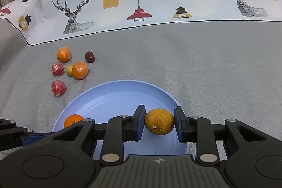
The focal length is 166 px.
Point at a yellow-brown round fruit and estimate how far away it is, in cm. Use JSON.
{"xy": [159, 121], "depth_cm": 12.7}
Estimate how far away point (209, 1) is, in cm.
52.2
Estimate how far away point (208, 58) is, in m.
0.34
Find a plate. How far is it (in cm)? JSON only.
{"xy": [113, 101], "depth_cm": 26.6}
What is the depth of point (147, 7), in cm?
52.9
